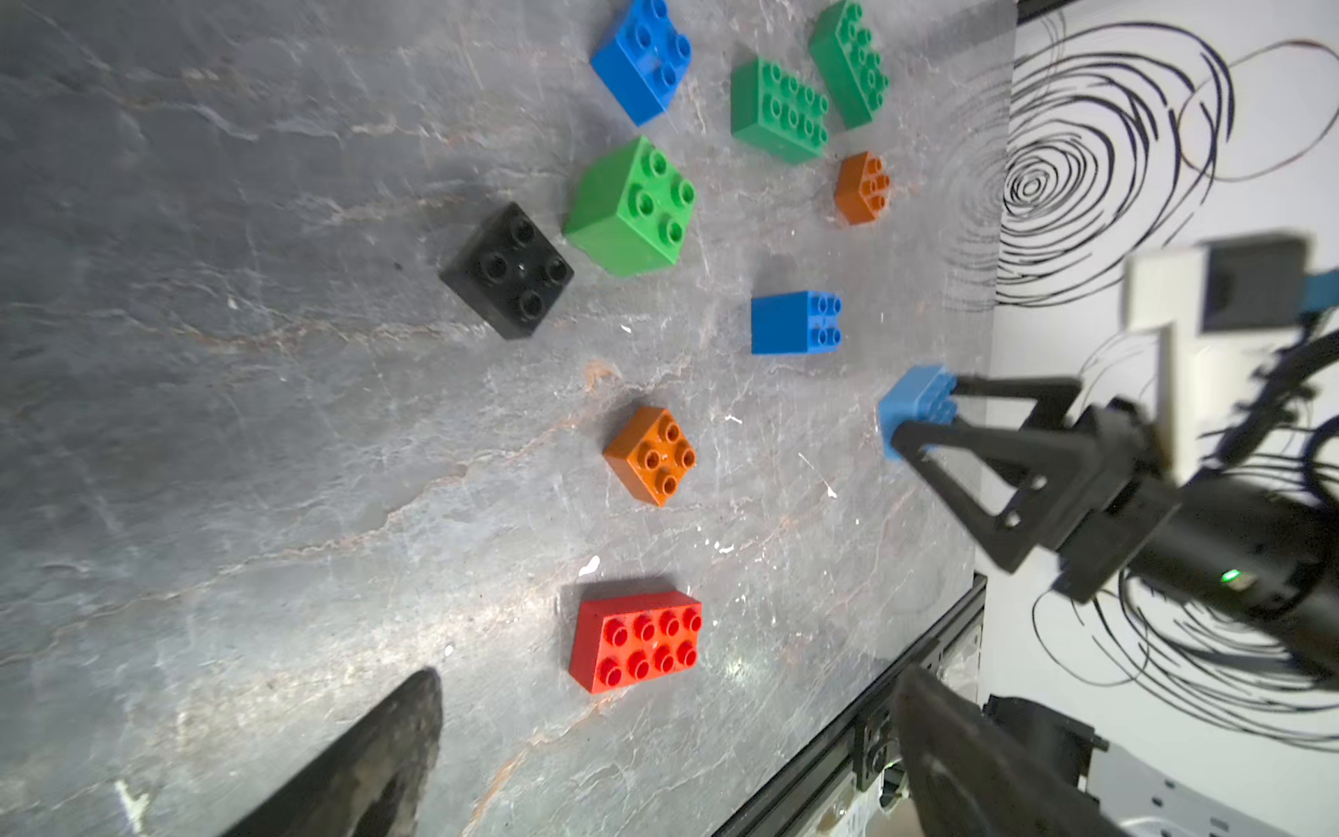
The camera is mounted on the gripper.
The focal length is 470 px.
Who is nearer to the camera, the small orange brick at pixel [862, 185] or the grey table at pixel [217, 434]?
the grey table
